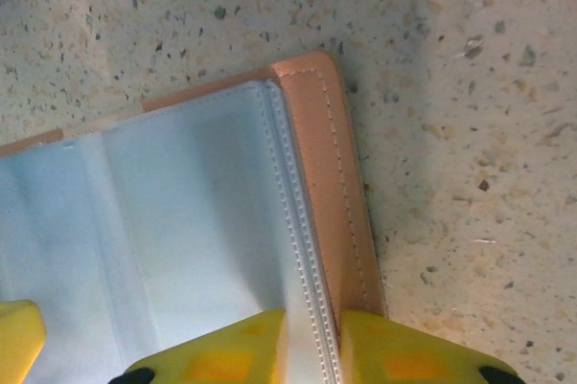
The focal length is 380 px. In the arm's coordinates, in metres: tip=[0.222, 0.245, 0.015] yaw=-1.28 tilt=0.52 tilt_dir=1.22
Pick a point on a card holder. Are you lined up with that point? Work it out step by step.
Card holder: pixel (156, 229)
Spot straight below the gripper: (315, 326)
Error right in the picture ≈ -0.050 m
Error up in the picture ≈ 0.020 m
Picture right, in the arm's axes = (cos(yaw), sin(yaw)) = (cos(-1.28), sin(-1.28)) = (0.287, -0.958)
Picture up, in the arm's axes = (-sin(yaw), cos(yaw)) = (0.958, 0.287)
Move = error right × picture right + error up × picture up = -0.050 × (0.287, -0.958) + 0.020 × (0.958, 0.287) = (0.005, 0.054) m
Goal = tip + move = (0.222, 0.245) + (0.005, 0.054) = (0.227, 0.299) m
Distance to move = √(0.005² + 0.054²) = 0.054 m
Lined up (within 0.02 m)? 0.054 ≥ 0.02, so no
